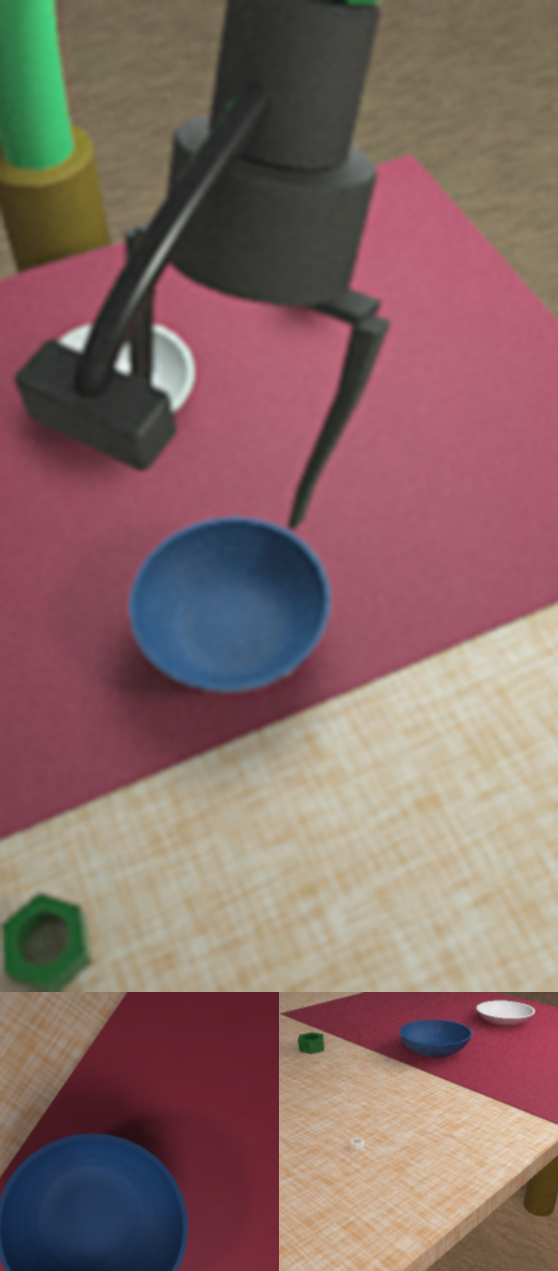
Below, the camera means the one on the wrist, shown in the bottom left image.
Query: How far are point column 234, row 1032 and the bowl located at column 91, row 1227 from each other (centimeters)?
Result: Somewhere around 16.0 centimetres.
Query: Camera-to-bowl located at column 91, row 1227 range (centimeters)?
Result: Roughly 24.1 centimetres.
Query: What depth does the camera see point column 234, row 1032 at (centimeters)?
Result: Roughly 25.5 centimetres from the viewpoint.
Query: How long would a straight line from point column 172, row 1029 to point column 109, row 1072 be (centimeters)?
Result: approx 4.9 centimetres
